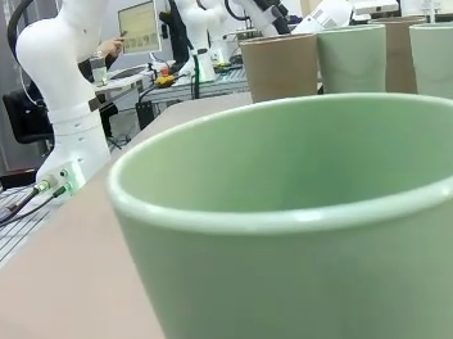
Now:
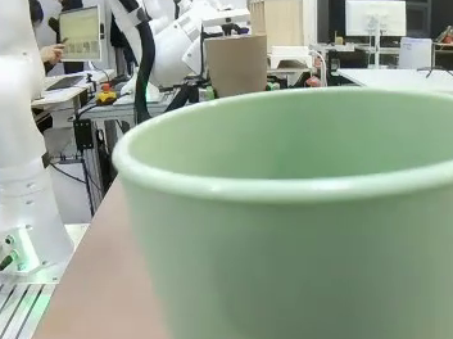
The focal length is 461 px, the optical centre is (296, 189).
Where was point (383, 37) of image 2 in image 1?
[438, 16]
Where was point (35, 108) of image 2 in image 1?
[99, 95]
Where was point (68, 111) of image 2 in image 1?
[131, 95]
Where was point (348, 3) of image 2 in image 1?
out of view
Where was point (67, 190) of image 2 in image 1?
hidden
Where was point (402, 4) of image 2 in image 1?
out of view
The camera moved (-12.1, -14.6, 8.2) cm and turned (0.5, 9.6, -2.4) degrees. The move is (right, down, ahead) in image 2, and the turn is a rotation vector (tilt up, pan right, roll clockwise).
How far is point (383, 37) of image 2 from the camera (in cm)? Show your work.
Match in image 1: (438, 16)
Lens distortion: too large to triangulate
Depth ≈ 516.5 cm
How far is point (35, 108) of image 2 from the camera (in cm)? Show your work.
Match in image 1: (99, 95)
Lens distortion: too large to triangulate
Depth ≈ 217.7 cm
